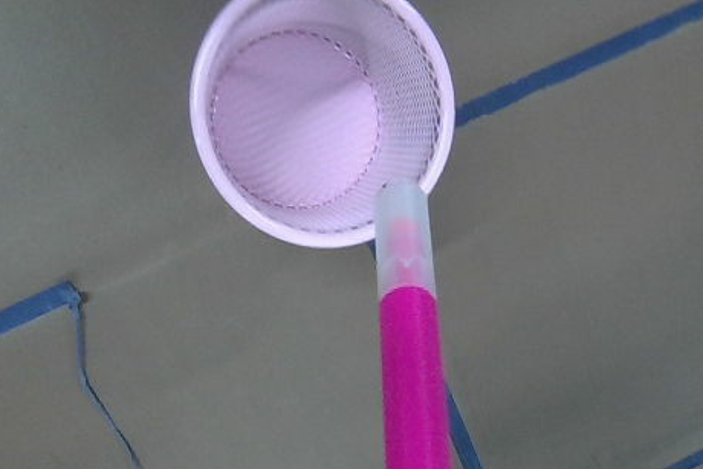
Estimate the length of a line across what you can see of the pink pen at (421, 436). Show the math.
Actual size ≈ 1.5 cm
Opposite edges: (386, 438), (448, 435)
Size in the image = √((448 − 386)² + (438 − 435)²) = 62 px
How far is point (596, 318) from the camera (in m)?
0.395
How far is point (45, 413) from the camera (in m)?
0.344
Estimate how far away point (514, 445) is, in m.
0.404
